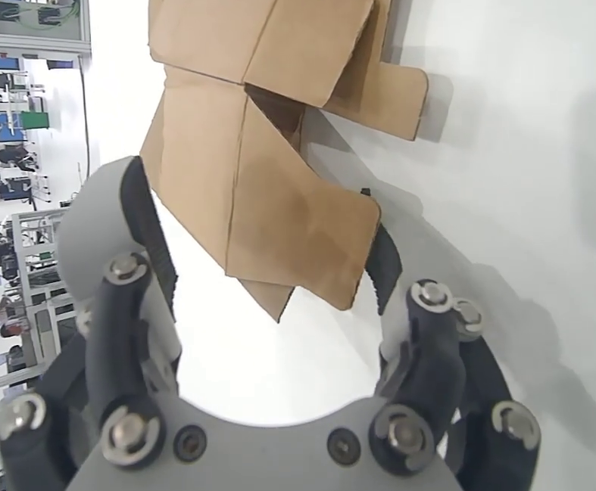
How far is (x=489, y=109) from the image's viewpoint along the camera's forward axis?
9.6cm

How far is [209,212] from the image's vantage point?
0.520 ft

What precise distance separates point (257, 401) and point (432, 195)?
17.5 cm

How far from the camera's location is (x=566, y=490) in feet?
0.34

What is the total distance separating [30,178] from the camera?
685.2cm

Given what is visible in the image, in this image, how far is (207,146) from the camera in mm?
151

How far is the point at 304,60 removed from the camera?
0.357 feet

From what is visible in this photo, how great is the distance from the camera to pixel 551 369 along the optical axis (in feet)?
0.33

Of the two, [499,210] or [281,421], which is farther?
[281,421]

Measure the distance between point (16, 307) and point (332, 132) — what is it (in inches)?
180.13

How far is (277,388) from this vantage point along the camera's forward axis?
21.2cm

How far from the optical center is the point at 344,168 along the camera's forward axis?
0.14 meters

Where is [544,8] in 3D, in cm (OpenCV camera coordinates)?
(5.9, -5.5, 8.0)

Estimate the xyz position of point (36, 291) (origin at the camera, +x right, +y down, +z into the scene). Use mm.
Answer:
(-2622, 487, 3469)

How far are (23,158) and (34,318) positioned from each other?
505.0 centimetres

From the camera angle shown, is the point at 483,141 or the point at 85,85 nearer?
the point at 483,141

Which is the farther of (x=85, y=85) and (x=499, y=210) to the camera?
(x=85, y=85)

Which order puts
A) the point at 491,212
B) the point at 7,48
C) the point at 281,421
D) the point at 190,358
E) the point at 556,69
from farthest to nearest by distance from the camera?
the point at 7,48 → the point at 190,358 → the point at 281,421 → the point at 491,212 → the point at 556,69

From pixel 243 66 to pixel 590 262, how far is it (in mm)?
117

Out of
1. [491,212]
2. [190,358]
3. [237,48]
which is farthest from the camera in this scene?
[190,358]

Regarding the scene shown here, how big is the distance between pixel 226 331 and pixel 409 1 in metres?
0.22

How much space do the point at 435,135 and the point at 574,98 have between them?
0.04m

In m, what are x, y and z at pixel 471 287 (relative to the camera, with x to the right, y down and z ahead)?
(0.051, 0.012, 0.112)
